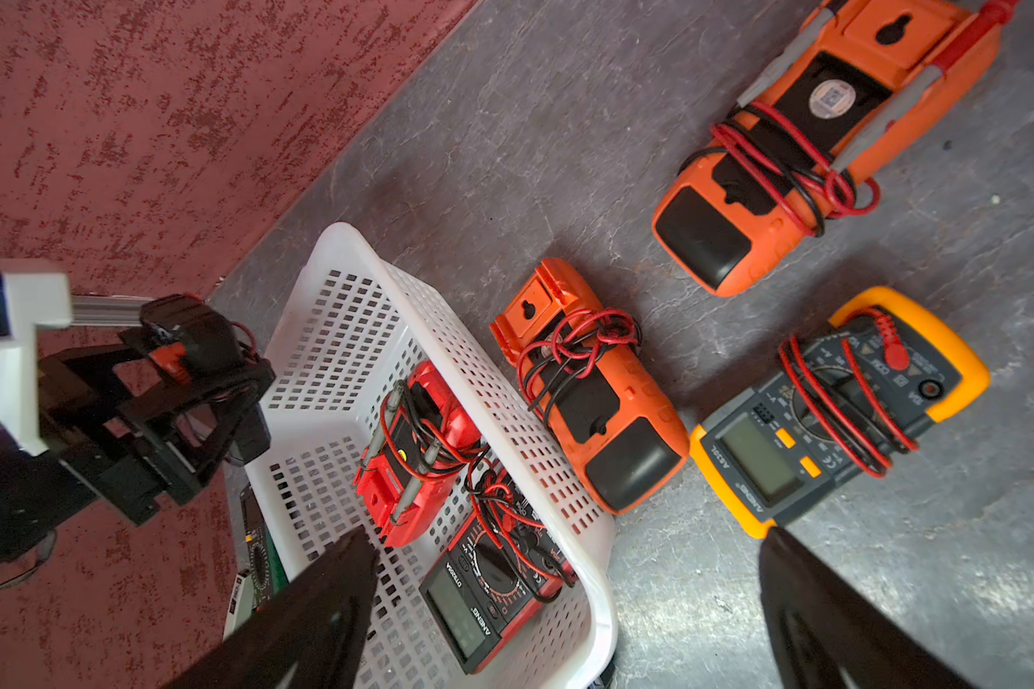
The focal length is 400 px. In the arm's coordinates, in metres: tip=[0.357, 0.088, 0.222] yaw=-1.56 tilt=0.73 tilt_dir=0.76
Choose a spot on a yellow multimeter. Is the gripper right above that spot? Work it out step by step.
Yellow multimeter: at (809, 429)
Going straight down, the gripper lands at: (711, 427)
Offset right in the image ≈ 0.052 m
Offset up in the image ≈ 0.005 m
Image right, in the arm's axes = (cos(yaw), sin(yaw)) = (cos(-1.56), sin(-1.56)) = (0.011, -1.000)
Image up, in the arm's axes = (-sin(yaw), cos(yaw)) = (1.000, 0.011)
Move = offset right · image right + offset up · image up = 0.052 · (0.011, -1.000) + 0.005 · (1.000, 0.011) = (0.006, -0.052) m
Goal = tip + move = (0.357, 0.088) + (0.006, -0.052) = (0.363, 0.036) m
Length of the move = √(0.006² + (-0.052)²) = 0.052 m
Lined up (within 0.02 m)? 0.052 ≥ 0.02, so no
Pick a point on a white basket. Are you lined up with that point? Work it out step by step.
White basket: at (364, 321)
Going straight down, the gripper lands at: (711, 427)
Offset right in the image ≈ -0.327 m
Offset up in the image ≈ 0.069 m
Image right, in the arm's axes = (cos(yaw), sin(yaw)) = (cos(-1.56), sin(-1.56)) = (0.011, -1.000)
Image up, in the arm's axes = (-sin(yaw), cos(yaw)) = (1.000, 0.011)
Move = offset right · image right + offset up · image up = -0.327 · (0.011, -1.000) + 0.069 · (1.000, 0.011) = (0.065, 0.328) m
Goal = tip + move = (0.357, 0.088) + (0.065, 0.328) = (0.422, 0.416) m
Length of the move = √(0.065² + 0.328²) = 0.334 m
Lined up (within 0.02 m)? 0.334 ≥ 0.02, so no
